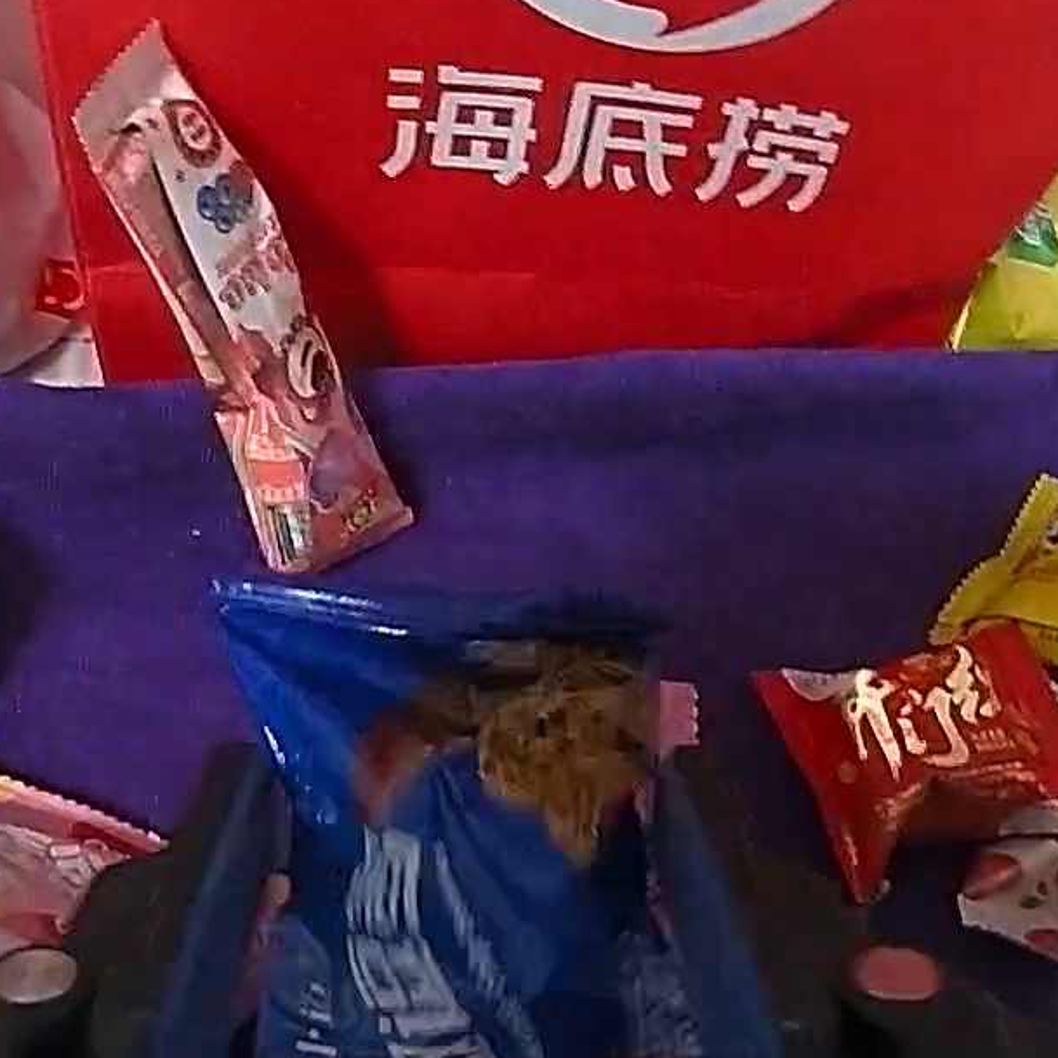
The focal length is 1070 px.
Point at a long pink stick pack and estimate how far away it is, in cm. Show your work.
Position in the image: (238, 322)
Edges: (177, 325), (299, 271)
Size in the image = sqrt((299 - 177)^2 + (325 - 271)^2) = 133 px
Actual size: about 2.4 cm
Depth = focal length * actual size / size in the image = 1070 * 2.4 / 133 = 19.3 cm
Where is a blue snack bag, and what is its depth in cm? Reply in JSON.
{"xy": [464, 860], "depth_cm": 10.7}
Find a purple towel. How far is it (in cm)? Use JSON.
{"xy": [655, 478], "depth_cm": 25.6}
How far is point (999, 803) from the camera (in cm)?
19.4
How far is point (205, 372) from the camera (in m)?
0.194
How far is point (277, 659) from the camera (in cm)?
11.6
